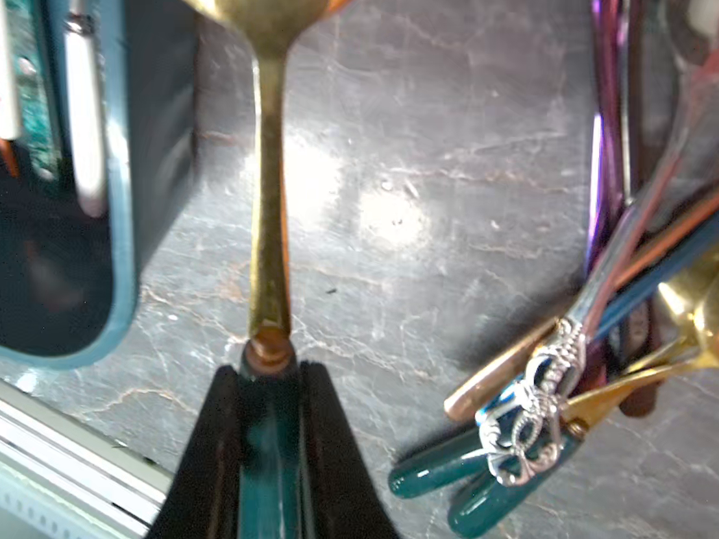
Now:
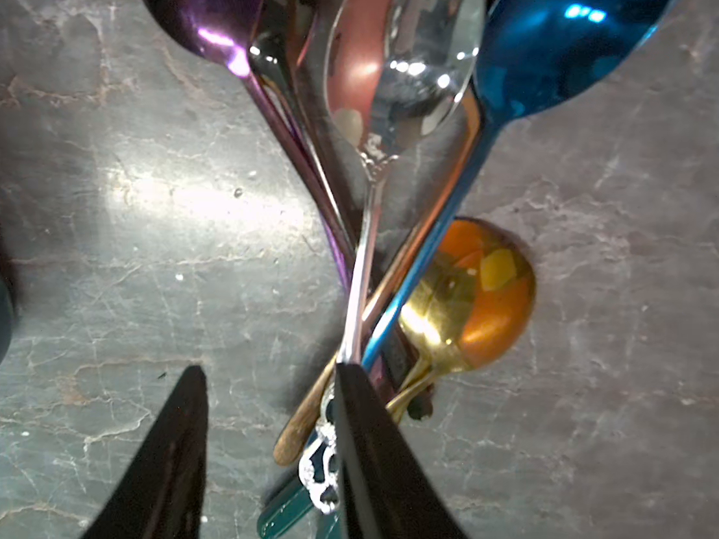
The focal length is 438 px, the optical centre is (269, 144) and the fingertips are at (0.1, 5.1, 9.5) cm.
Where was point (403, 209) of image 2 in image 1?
[704, 154]
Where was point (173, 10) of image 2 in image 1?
out of view
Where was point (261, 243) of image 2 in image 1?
[498, 164]
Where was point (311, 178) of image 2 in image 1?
[608, 88]
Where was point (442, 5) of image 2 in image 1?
out of view
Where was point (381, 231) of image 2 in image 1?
[671, 176]
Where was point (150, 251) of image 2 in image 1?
[362, 149]
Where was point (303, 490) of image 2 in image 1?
[478, 453]
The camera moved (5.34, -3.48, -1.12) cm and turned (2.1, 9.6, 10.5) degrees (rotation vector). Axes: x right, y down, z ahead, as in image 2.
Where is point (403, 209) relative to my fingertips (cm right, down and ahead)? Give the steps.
Match in image 1: (704, 154)
Lens distortion: small
With the camera's turn undone = (704, 154) rotated by (-2.1, -9.6, -10.5) degrees = (575, 105)
Parallax in x = 575 - 403 = 172 px
Pixels from centre = 575 - 269 = 306 px
Depth = (focal length · move right - pixels from centre · move ahead) / parallax = (438 · 5.34 - 306 · (-1.12)) / 172 = (2338.92 - (-342.72)) / 172 = 2681.64 / 172 = 15.6 cm
Right of the camera = (x - centre x) · depth / focal length = (403 - 269) · 15.6 / 438 = 4.8 cm
Down from the camera = (y - centre y) · depth / focal length = (209 - 144) · 15.6 / 438 = 2.3 cm
From the fingertips = (right, down, depth) - fingertips = (4.8, 2.3, 15.6) - (0.1, 5.1, 9.5) = (4.7, -2.8, 6.1) cm
Between the fingers? no
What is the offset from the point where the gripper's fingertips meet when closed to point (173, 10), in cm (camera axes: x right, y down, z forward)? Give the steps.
Match in image 1: out of view, so can't triangulate
Depth by eye ≈ 11.7 cm
Right of the camera ≈ -2.6 cm
Down from the camera ≈ -3.3 cm
From the fingertips = (right, down, depth) - fingertips = (-2.6, -3.3, 11.7) - (0.1, 5.1, 9.5) = (-2.7, -8.4, 2.2) cm
Between the fingers? no
